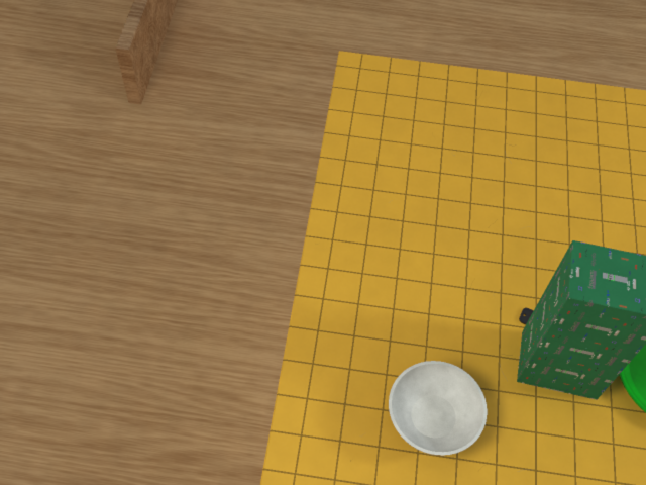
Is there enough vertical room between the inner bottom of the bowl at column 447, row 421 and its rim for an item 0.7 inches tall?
Yes
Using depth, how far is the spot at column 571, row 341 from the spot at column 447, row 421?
7.7 inches
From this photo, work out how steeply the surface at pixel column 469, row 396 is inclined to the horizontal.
51°
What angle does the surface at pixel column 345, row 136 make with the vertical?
90°
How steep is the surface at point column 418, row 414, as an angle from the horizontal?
0°
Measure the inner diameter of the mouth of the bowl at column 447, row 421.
4.6 inches
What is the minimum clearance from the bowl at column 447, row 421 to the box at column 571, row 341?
2.6 inches
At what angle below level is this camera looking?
58°
